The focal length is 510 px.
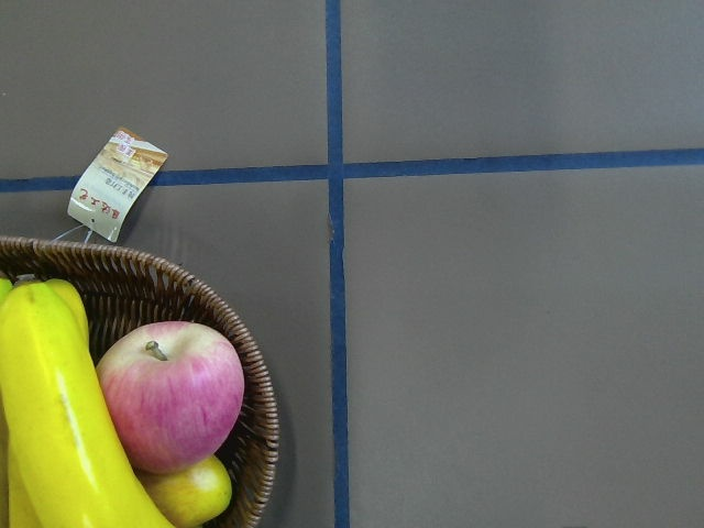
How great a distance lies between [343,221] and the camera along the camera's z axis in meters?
0.341

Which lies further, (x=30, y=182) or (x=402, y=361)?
(x=30, y=182)

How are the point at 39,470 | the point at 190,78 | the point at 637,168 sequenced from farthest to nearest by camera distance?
the point at 190,78
the point at 637,168
the point at 39,470

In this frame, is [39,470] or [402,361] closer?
[39,470]

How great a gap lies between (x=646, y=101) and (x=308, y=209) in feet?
0.743

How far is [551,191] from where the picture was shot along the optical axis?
1.073 ft

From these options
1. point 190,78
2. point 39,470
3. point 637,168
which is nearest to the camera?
point 39,470

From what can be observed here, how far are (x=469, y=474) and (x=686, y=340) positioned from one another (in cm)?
16.2

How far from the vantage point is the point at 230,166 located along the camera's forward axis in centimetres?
34.9

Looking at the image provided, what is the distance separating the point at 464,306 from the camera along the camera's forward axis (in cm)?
33.3

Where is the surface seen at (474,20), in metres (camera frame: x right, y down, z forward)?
(0.079, -0.158, 0.332)

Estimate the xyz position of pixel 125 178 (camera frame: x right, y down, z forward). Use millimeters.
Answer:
(-156, -57, 349)

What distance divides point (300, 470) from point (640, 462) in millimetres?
220

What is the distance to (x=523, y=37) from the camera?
32.9cm

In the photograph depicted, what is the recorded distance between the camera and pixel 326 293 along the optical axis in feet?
1.124

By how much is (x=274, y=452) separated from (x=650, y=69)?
13.10 inches

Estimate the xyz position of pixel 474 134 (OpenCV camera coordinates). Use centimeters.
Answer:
(7.9, -8.3, 33.2)

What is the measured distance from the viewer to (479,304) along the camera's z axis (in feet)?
1.091

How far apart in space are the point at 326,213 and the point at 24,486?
0.734 ft

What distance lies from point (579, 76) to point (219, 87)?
0.780ft

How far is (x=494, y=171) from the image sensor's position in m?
0.331

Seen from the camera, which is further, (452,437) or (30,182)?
(30,182)

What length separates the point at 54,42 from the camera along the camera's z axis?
0.363 m
